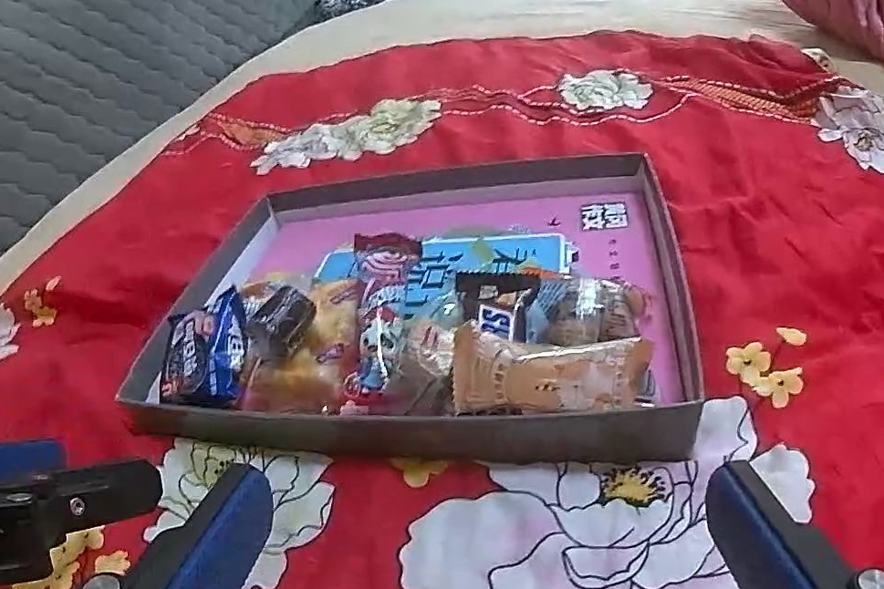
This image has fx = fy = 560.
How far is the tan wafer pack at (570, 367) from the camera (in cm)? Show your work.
Physical size ~ 7.8 cm
Edges: (452, 367), (650, 367)
Size in pixels = 650 - 452 = 198 px
Depth = focal length * physical size / size in pixels = 560 * 7.8 / 198 = 22.1 cm
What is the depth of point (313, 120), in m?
0.602
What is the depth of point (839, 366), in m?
0.242
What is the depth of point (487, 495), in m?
0.228
